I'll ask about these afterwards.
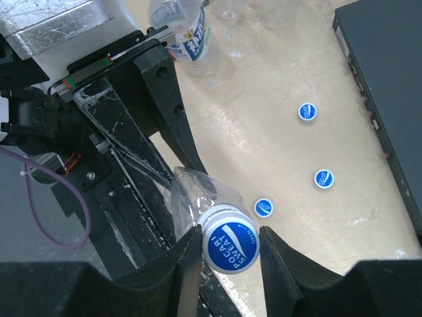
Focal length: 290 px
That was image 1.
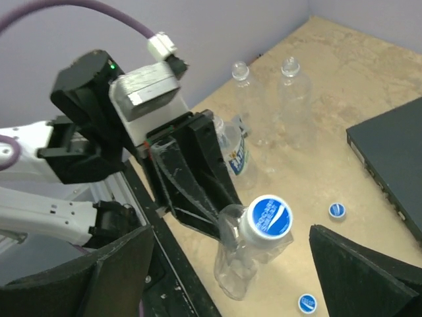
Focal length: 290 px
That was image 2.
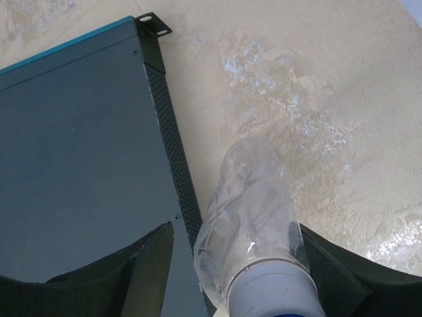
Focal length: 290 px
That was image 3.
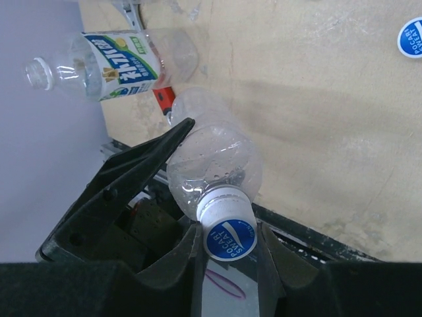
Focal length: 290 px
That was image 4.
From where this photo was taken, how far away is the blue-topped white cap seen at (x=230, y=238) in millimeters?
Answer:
approx. 138 millimeters
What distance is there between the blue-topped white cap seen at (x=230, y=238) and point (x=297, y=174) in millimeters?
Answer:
approx. 227 millimeters
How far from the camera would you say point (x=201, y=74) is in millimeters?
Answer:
approx. 401 millimeters
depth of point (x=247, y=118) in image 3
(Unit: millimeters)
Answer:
approx. 282 millimeters
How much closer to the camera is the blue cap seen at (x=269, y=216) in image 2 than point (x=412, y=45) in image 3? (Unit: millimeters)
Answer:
59 millimeters
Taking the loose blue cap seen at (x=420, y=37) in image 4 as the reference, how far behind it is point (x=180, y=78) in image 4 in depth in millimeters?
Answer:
approx. 197 millimeters
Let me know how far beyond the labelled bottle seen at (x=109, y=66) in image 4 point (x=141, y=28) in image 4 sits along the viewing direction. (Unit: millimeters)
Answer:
approx. 139 millimeters
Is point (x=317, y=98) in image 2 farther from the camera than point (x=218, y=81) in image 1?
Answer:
yes
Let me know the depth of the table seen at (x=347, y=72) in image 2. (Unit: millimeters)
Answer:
approx. 685 millimeters
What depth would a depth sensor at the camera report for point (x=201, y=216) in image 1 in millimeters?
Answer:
approx. 157 millimeters
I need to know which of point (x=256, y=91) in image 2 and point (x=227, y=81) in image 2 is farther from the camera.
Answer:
point (x=227, y=81) in image 2
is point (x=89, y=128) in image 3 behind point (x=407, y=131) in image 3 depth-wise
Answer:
yes
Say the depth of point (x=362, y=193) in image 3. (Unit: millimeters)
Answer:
approx. 252 millimeters
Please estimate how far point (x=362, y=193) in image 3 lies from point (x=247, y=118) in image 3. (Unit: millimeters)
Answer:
approx. 129 millimeters
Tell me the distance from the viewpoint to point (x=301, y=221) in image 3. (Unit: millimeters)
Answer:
approx. 269 millimeters
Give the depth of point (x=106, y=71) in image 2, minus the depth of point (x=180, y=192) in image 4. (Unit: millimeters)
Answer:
86 millimeters
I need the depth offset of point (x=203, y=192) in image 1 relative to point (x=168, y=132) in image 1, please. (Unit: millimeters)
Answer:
approx. -35 millimeters
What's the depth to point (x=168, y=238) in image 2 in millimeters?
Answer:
approx. 623 millimeters
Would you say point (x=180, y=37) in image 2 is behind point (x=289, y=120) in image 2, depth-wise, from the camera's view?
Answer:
yes
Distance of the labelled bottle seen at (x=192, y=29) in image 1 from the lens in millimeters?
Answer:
approx. 386 millimeters
